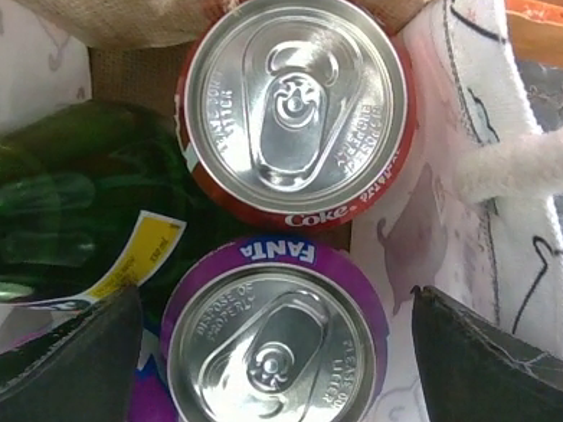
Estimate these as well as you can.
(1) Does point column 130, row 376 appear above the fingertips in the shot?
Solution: No.
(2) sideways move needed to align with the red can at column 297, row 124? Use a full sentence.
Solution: Seen from the wrist camera, the red can at column 297, row 124 is offset from the fingertips by 0.2 in to the right.
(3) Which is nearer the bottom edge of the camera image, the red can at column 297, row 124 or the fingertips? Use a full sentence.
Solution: The fingertips are nearer the bottom of the camera image than the red can at column 297, row 124.
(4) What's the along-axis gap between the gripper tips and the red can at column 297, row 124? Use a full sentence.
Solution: The axial distance from the jaws to the red can at column 297, row 124 is 1.0 in.
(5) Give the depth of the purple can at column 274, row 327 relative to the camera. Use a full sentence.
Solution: The camera sees the purple can at column 274, row 327 at a depth of 5.6 in.
